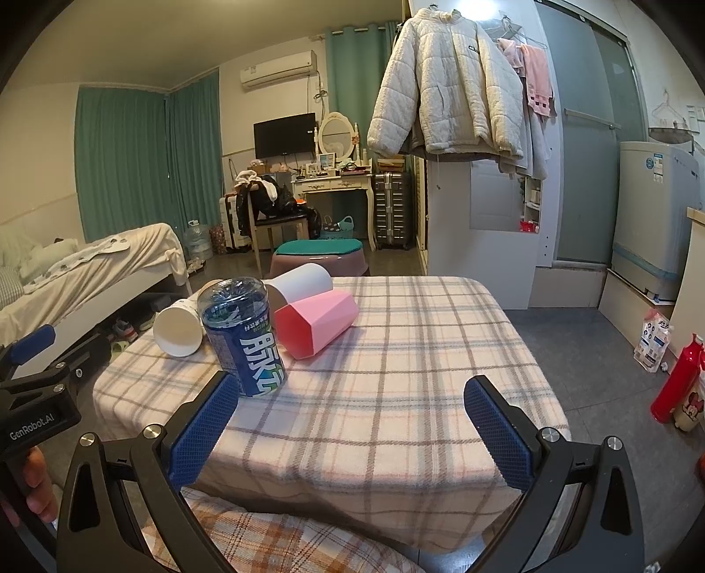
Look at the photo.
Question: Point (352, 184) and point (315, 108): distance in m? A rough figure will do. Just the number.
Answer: 1.1

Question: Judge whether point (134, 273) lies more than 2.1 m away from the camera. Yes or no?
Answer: No

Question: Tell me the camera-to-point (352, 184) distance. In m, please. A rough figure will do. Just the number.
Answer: 2.3

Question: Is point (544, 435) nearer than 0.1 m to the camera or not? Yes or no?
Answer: Yes

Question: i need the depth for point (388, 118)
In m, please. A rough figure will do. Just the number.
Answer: 0.9

